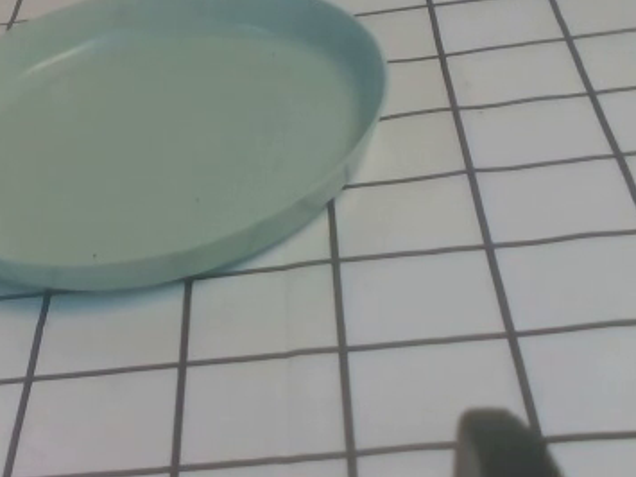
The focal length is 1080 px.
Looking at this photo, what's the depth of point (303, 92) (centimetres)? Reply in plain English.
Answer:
Point (303, 92) has a depth from the camera of 44.4 centimetres.
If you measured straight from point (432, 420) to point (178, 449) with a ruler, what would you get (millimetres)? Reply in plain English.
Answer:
In the real scene, point (432, 420) and point (178, 449) are separated by 72 millimetres, point to point.
